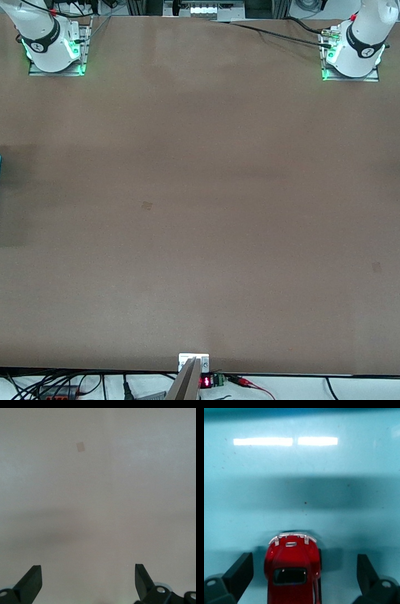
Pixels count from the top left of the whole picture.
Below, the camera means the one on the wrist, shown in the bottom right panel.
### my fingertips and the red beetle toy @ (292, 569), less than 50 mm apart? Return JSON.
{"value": true}

